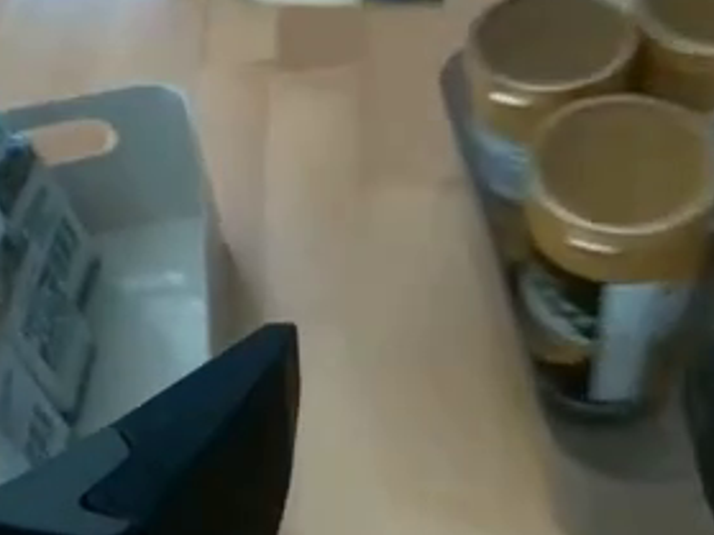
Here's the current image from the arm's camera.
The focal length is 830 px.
Prompt: If the robot shifts sideways to the camera's left, does it go toward or away from the tan-topped cylinder at 628,183?
Response: away from

Prompt: Would it be wrong to say the tan-topped cylinder at 628,183 is in the right half of the picture?
Response: no

